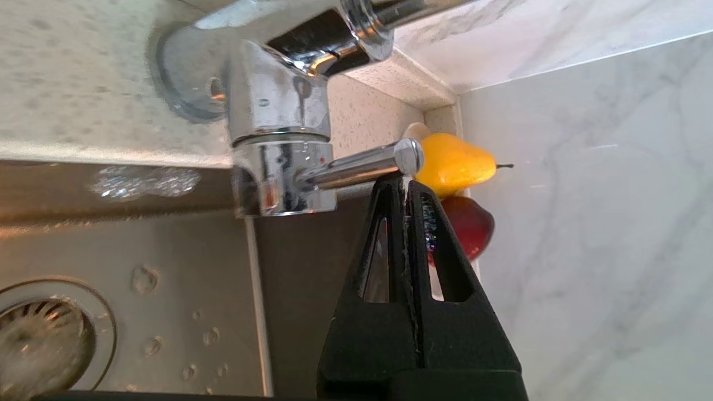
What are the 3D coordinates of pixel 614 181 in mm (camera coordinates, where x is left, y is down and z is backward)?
(-291, -22, -430)

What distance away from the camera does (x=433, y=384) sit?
66 millimetres

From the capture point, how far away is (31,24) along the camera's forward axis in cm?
16.1

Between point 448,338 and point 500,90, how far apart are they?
0.474m

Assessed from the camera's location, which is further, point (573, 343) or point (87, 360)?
point (573, 343)

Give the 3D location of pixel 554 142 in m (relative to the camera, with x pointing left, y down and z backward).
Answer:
(-0.237, -0.070, -0.459)

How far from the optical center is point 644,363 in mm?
414

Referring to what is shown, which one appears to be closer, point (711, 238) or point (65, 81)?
point (65, 81)

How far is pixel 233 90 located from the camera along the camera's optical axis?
0.171 m

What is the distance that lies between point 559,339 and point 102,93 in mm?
504

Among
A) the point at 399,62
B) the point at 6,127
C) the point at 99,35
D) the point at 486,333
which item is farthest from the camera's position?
the point at 399,62

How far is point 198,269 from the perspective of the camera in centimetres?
46.0

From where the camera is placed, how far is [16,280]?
1.079 feet

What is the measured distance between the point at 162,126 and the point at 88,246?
0.247m

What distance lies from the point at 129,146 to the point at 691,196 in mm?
504

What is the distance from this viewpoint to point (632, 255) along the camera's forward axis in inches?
16.57

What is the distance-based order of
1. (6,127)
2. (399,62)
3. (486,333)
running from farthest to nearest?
(399,62), (6,127), (486,333)

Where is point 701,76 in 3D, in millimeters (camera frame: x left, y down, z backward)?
(-355, -127, -389)

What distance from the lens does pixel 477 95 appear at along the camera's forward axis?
502 millimetres

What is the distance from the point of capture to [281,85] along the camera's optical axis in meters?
0.169

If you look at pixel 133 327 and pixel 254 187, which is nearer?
pixel 254 187

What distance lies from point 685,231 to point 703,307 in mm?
79

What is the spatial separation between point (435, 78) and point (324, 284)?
272 mm
